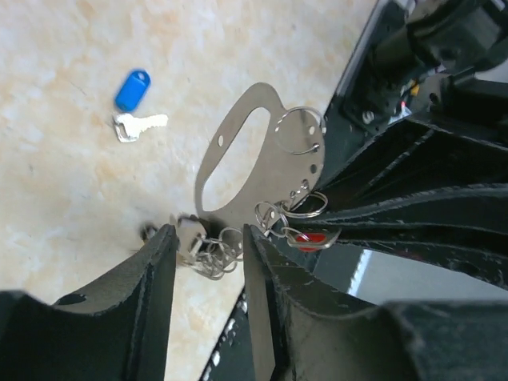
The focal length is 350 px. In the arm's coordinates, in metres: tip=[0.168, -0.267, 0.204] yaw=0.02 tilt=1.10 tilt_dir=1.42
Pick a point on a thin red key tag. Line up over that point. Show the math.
Thin red key tag: pixel (315, 237)
Where the gripper would land: (146, 247)
Error right in the picture: about 0.054 m
Error up in the picture: about -0.001 m
Picture right, in the arm's axes = (cos(yaw), sin(yaw)) = (cos(0.02), sin(0.02)) = (1.000, 0.020)
Picture up, in the arm's axes = (-sin(yaw), cos(yaw)) = (-0.020, 1.000)
Move = error right * picture right + error up * picture up = 0.054 * (1.000, 0.020) + (-0.001) * (-0.020, 1.000) = (0.054, 0.000) m
Target = tip + move = (0.168, -0.267) + (0.054, 0.000) = (0.222, -0.267) m
Length of the move = sqrt(0.054^2 + 0.000^2) = 0.054 m
Lined up to begin with (within 0.02 m)? 0.054 >= 0.02, so no
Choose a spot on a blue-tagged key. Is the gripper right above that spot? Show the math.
Blue-tagged key: pixel (137, 84)
Where the gripper would land: (146, 247)
Error right in the picture: about -0.017 m
Error up in the picture: about 0.155 m
Picture right, in the arm's axes = (cos(yaw), sin(yaw)) = (cos(0.02), sin(0.02)) = (1.000, 0.020)
Picture up, in the arm's axes = (-sin(yaw), cos(yaw)) = (-0.020, 1.000)
Move = error right * picture right + error up * picture up = -0.017 * (1.000, 0.020) + 0.155 * (-0.020, 1.000) = (-0.020, 0.155) m
Target = tip + move = (0.168, -0.267) + (-0.020, 0.155) = (0.148, -0.112) m
Length of the move = sqrt((-0.020)^2 + 0.155^2) = 0.156 m
Lined up (within 0.02 m)? 0.156 >= 0.02, so no
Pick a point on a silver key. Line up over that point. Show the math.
Silver key: pixel (134, 125)
Where the gripper would land: (146, 247)
Error right in the picture: about -0.017 m
Error up in the picture: about 0.115 m
Picture right, in the arm's axes = (cos(yaw), sin(yaw)) = (cos(0.02), sin(0.02)) = (1.000, 0.020)
Picture up, in the arm's axes = (-sin(yaw), cos(yaw)) = (-0.020, 1.000)
Move = error right * picture right + error up * picture up = -0.017 * (1.000, 0.020) + 0.115 * (-0.020, 1.000) = (-0.019, 0.115) m
Target = tip + move = (0.168, -0.267) + (-0.019, 0.115) = (0.149, -0.152) m
Length of the move = sqrt((-0.019)^2 + 0.115^2) = 0.117 m
Lined up to begin with (within 0.02 m)? 0.117 >= 0.02, so no
